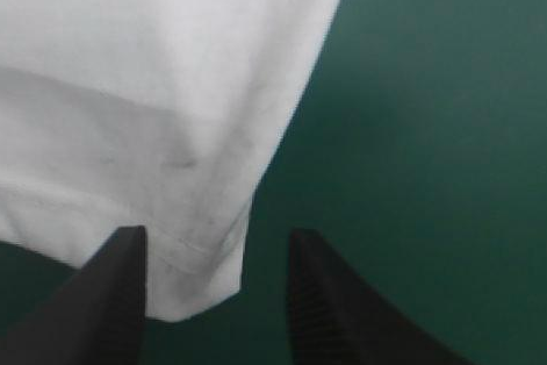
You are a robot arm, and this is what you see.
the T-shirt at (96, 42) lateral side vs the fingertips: left
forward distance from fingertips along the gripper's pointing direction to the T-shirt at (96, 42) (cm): 4.1
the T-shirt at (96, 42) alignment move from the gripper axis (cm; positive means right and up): -3.0, 3.9
